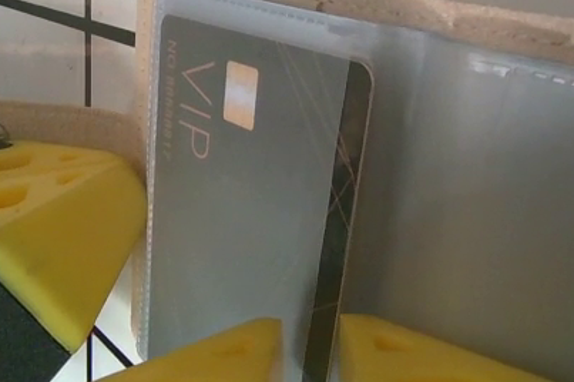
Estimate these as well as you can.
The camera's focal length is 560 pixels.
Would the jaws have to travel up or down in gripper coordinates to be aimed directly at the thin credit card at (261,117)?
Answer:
You'd move up.
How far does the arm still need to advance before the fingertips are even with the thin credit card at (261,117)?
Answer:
About 0.023 meters, forward only.
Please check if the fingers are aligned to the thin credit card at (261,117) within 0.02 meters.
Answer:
No.
